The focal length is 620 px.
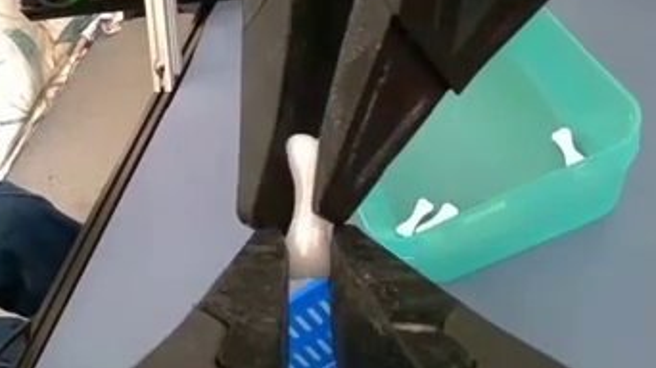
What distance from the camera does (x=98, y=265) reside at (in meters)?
0.436

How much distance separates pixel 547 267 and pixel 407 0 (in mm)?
256

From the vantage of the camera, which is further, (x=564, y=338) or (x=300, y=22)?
(x=564, y=338)

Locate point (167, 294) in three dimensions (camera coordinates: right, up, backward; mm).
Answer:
(-106, -72, -400)

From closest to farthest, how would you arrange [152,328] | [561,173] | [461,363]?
[461,363] → [561,173] → [152,328]

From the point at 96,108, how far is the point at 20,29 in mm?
399

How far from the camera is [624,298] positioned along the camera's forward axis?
30.6cm

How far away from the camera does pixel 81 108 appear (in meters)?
2.012

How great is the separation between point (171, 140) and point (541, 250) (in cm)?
28.2

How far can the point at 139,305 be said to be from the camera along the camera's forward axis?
40.4 cm

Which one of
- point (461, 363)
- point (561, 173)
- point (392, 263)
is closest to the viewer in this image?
point (461, 363)

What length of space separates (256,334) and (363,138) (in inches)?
1.59

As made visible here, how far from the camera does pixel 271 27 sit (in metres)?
0.110

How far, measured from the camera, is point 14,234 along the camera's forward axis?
2.452ft

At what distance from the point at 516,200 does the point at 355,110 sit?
20.7cm

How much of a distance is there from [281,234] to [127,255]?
1.185ft

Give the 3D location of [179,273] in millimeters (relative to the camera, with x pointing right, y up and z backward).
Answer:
(-99, -59, -406)

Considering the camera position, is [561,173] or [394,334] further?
[561,173]

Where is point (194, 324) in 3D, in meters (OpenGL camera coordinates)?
(-0.015, -0.016, -0.068)

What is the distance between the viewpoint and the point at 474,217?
29.1cm

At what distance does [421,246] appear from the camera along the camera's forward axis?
299 millimetres

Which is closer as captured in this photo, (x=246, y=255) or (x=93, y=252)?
(x=246, y=255)

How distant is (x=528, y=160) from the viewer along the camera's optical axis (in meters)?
0.359
